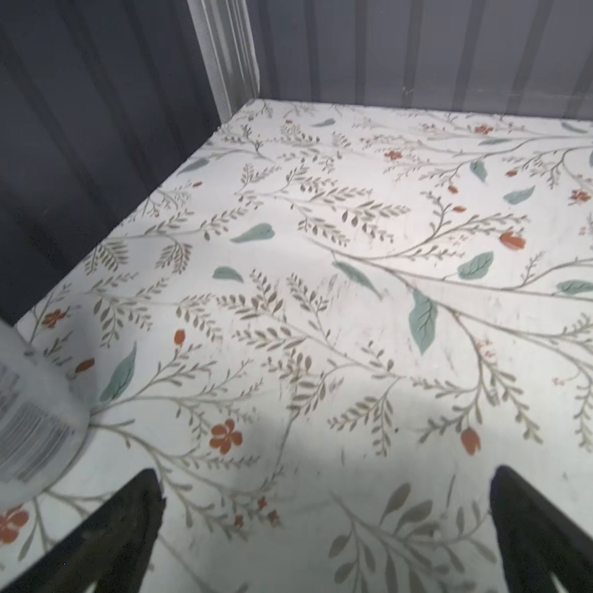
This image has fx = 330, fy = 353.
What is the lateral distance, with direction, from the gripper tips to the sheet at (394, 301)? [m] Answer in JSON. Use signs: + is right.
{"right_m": 0.043}

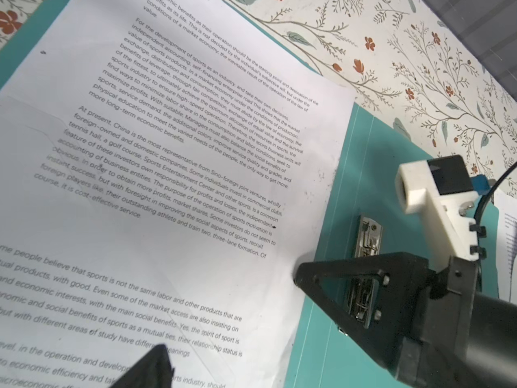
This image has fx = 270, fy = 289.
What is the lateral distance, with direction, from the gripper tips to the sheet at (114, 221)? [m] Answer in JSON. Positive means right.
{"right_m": -0.107}

